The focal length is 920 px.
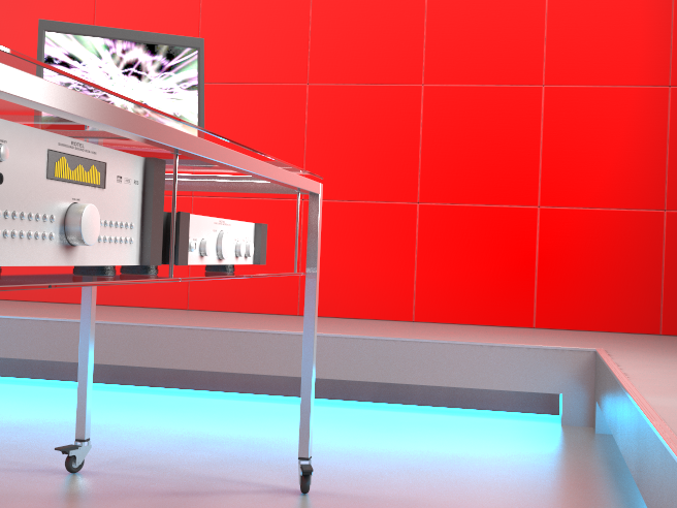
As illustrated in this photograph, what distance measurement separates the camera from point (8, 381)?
11.3 feet

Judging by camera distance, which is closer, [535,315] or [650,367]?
[650,367]

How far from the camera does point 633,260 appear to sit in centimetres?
366

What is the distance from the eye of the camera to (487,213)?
3.78 m

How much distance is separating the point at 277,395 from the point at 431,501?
4.69 feet

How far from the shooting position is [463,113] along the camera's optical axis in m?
3.80

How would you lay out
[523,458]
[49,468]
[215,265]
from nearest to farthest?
[215,265] < [49,468] < [523,458]

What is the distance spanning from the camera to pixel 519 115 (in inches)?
148

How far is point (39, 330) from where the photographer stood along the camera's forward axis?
3317mm

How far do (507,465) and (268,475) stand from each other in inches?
24.6

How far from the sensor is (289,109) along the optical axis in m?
3.96

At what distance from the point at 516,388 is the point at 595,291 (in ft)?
2.97

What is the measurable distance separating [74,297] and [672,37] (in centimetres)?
279

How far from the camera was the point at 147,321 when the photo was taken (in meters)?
3.34

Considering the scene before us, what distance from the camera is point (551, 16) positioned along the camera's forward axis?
373 cm

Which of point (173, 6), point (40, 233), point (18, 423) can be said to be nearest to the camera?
point (40, 233)

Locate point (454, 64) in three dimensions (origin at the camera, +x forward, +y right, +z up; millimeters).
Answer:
(3814, 487, 793)

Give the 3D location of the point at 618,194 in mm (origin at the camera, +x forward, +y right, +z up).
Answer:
(3673, 1135, 240)

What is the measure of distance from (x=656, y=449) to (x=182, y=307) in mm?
2827

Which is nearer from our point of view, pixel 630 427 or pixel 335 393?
pixel 630 427

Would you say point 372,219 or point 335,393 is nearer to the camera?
point 335,393

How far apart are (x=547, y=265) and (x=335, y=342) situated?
110 centimetres

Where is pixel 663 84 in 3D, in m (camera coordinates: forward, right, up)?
(3.64, 1.31, 0.68)
